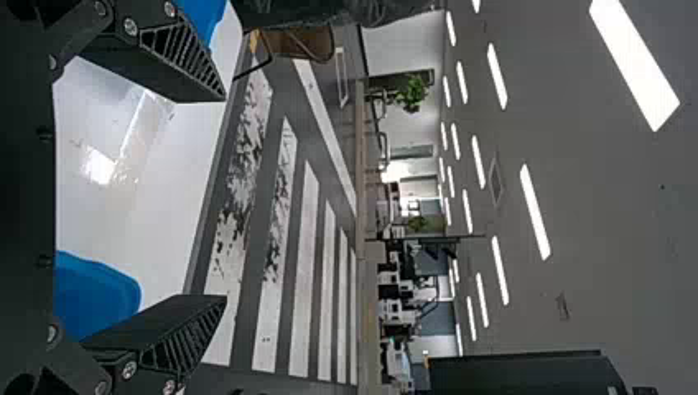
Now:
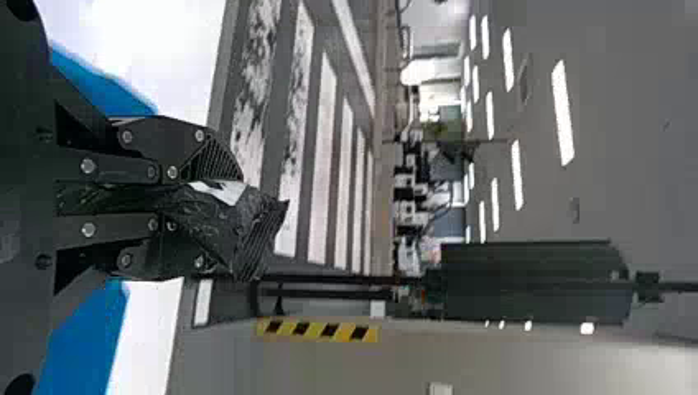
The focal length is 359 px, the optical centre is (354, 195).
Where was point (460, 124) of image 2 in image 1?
[440, 218]
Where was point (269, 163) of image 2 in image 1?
[250, 272]
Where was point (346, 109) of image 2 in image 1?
[328, 211]
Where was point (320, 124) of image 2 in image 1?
[302, 227]
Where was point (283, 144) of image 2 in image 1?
[266, 250]
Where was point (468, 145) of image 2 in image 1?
[449, 240]
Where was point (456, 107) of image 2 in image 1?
[435, 202]
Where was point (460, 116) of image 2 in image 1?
[439, 210]
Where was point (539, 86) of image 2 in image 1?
[509, 185]
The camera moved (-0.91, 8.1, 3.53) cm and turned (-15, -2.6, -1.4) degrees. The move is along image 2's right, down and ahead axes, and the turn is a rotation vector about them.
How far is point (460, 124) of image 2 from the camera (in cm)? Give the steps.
Same point in image 1: (440, 218)
Lens distortion: small
Corrected for the turn = (440, 218) rotated by (15, 2.6, 1.4) degrees = (460, 125)
Parallax in y = 125 − 124 = 1 px, too small to triangulate
Depth by eye ≈ 1038.6 cm
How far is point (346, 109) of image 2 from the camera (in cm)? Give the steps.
Same point in image 1: (328, 211)
Lens distortion: small
Corrected for the turn = (328, 211) rotated by (15, 2.6, 1.4) degrees = (345, 115)
Parallax in y = 115 − 109 = 6 px, too small to triangulate
Depth by eye ≈ 487.5 cm
